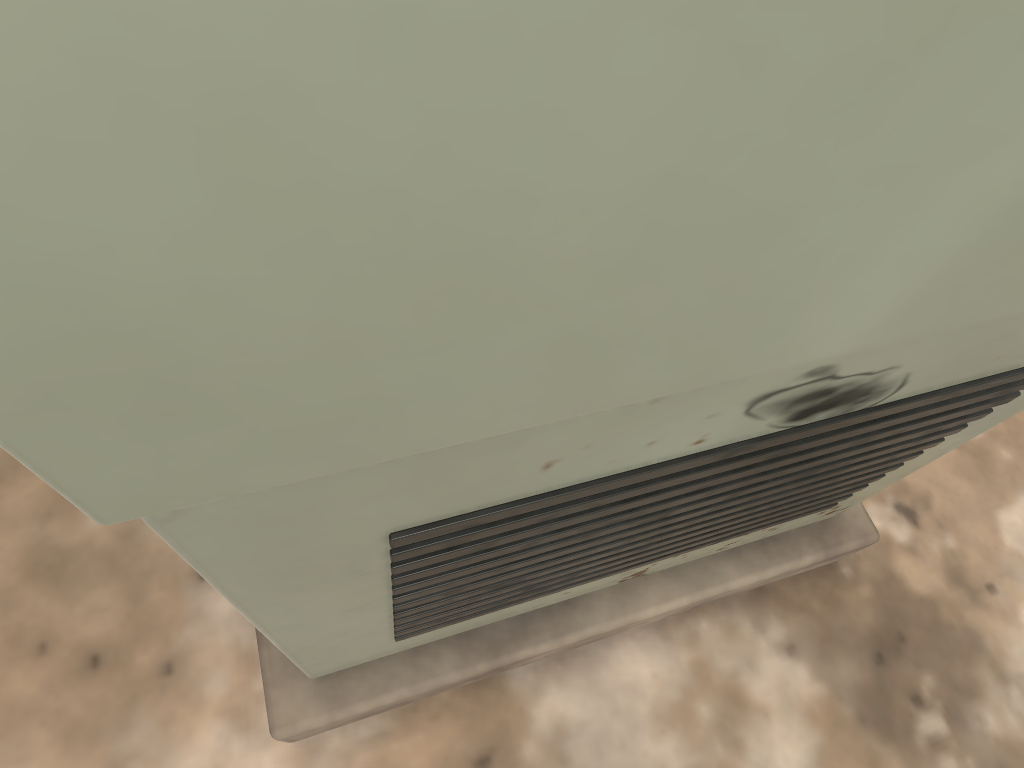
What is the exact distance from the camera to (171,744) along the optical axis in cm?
64.7

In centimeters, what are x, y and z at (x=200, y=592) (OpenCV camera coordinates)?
(-33.4, 22.4, 71.8)

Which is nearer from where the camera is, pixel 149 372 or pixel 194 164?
pixel 194 164

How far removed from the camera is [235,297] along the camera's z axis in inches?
4.63

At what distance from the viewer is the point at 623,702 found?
0.724m

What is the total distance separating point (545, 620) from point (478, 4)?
2.129 ft

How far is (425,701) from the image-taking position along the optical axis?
2.287 feet

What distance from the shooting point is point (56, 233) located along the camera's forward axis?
95mm

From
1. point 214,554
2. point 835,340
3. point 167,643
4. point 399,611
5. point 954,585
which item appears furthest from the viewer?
point 954,585

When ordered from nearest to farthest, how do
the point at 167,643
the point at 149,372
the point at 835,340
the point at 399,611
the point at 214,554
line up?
the point at 149,372
the point at 835,340
the point at 214,554
the point at 399,611
the point at 167,643

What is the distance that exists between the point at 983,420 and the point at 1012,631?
48.0 centimetres

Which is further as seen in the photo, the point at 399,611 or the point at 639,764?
the point at 639,764

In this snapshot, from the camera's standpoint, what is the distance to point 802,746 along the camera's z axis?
2.388ft

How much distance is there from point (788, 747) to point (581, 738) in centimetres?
22.9

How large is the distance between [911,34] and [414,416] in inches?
5.27

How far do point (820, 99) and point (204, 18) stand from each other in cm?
10.1

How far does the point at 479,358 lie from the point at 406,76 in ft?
0.268

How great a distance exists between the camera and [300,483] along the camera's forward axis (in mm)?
225

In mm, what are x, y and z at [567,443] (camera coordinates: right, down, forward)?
(23, 24, 273)

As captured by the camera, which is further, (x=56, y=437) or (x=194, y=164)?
(x=56, y=437)

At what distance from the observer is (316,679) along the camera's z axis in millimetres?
612

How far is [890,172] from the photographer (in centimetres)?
14.9

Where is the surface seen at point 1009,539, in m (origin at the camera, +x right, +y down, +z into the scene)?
(0.663, 0.207, 0.892)
